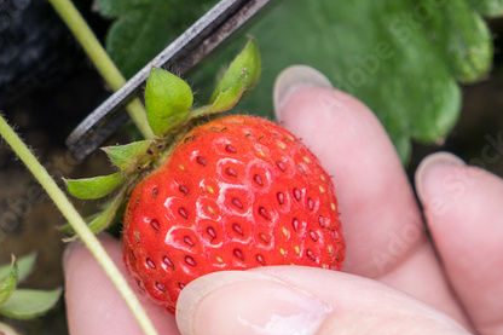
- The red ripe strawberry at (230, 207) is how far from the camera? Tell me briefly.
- In camera coordinates, the red ripe strawberry at (230, 207) has a depth of 6.8 inches.
